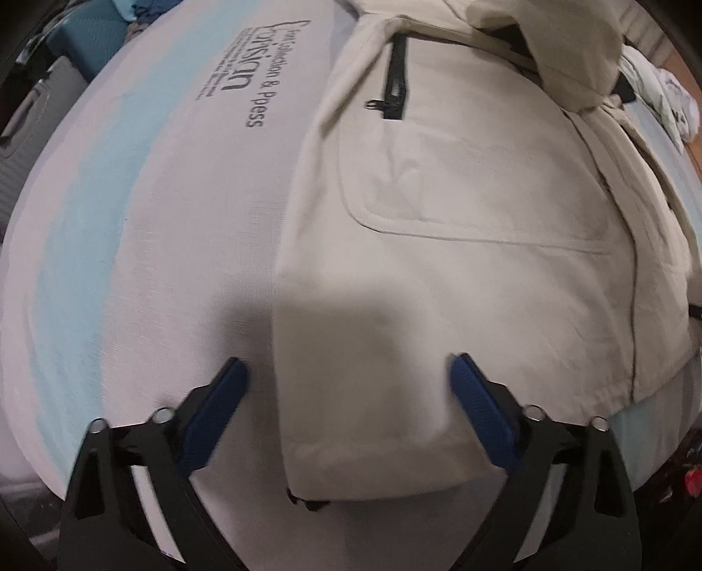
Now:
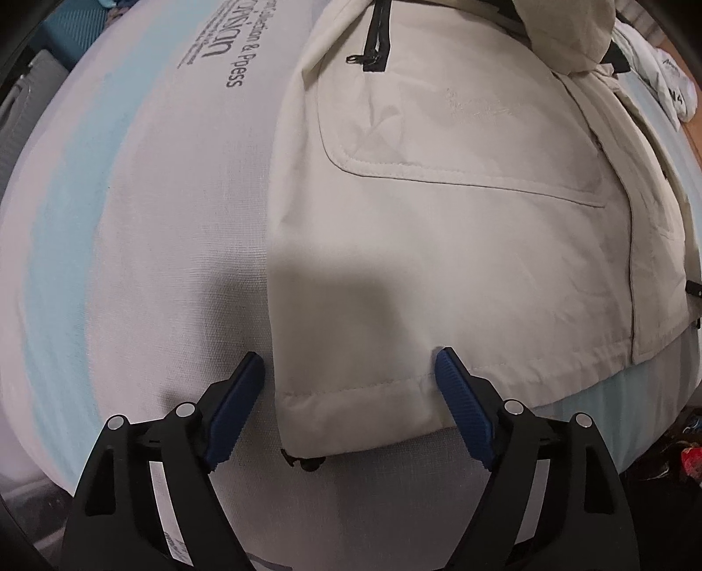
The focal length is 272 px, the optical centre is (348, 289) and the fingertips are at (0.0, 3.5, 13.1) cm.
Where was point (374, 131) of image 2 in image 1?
[394, 186]
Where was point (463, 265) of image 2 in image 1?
[473, 322]
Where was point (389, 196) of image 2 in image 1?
[406, 254]
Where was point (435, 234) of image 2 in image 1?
[447, 292]
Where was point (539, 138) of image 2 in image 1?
[549, 187]
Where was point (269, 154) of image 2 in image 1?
[288, 204]
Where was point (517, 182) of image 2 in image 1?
[528, 236]
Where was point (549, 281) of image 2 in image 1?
[555, 332]
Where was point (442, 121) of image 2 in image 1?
[459, 174]
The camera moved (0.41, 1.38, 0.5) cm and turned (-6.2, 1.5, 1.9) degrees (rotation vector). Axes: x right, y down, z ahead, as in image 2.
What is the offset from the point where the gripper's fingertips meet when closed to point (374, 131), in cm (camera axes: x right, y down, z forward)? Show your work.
Match in image 1: (394, 186)
Lens distortion: too large to triangulate
Depth ≈ 14.8 cm
Right of the camera ≈ 1.6 cm
Down from the camera ≈ -9.8 cm
From the fingertips = (right, down, depth) - fingertips = (1.6, -9.8, 14.8) - (0.0, 3.5, 13.1) = (1.6, -13.3, 1.7) cm
Between the fingers? no
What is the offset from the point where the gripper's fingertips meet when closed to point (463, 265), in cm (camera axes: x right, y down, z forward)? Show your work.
Match in image 1: (473, 322)
Lens distortion: too large to triangulate
Depth ≈ 13.7 cm
Right of the camera ≈ 6.2 cm
Down from the camera ≈ -1.3 cm
From the fingertips = (right, down, depth) - fingertips = (6.2, -1.3, 13.7) - (0.0, 3.5, 13.1) = (6.2, -4.8, 0.6) cm
Between the fingers? no
